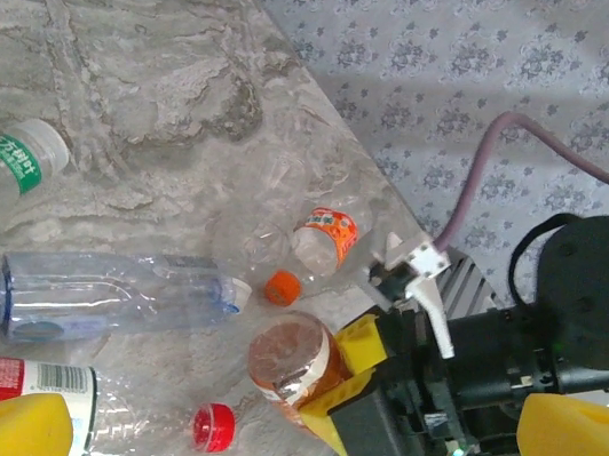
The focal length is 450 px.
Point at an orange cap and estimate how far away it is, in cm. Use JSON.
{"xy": [282, 288], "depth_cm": 40.7}
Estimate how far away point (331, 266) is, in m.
0.45
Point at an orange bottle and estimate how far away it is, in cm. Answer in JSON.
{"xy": [293, 370], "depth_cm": 27.2}
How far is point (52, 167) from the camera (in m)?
0.31
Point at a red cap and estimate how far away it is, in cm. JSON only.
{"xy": [214, 428], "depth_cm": 29.9}
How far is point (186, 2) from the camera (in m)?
0.53
